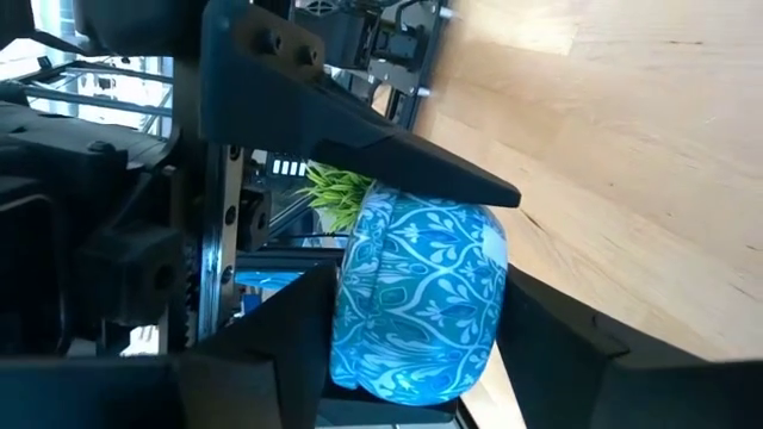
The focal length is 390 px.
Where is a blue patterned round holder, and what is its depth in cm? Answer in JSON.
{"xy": [422, 280], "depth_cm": 8.8}
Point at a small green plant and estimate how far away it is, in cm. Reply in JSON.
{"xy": [337, 190], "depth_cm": 50.6}
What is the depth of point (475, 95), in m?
0.458
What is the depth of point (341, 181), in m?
0.504
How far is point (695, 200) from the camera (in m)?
0.241
